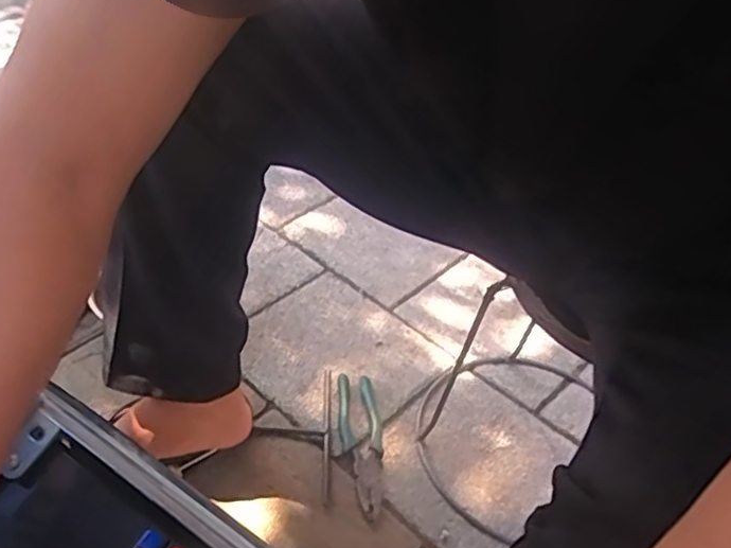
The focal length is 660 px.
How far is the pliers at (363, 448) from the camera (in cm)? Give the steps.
Edges: (365, 375), (368, 521)
True span parallel to the image plane ≈ 17.9 cm
Apparent span = √((368 - 365)² + (521 - 375)²) = 146 px
Distance = focal length · true span / apparent span = 660 · 17.9 / 146 = 80.9 cm
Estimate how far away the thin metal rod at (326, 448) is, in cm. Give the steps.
Edges: (328, 371), (326, 508)
True span parallel to the image plane ≈ 17.0 cm
Apparent span = √((328 - 326)² + (508 - 371)²) = 137 px
Distance = focal length · true span / apparent span = 660 · 17.0 / 137 = 81.9 cm
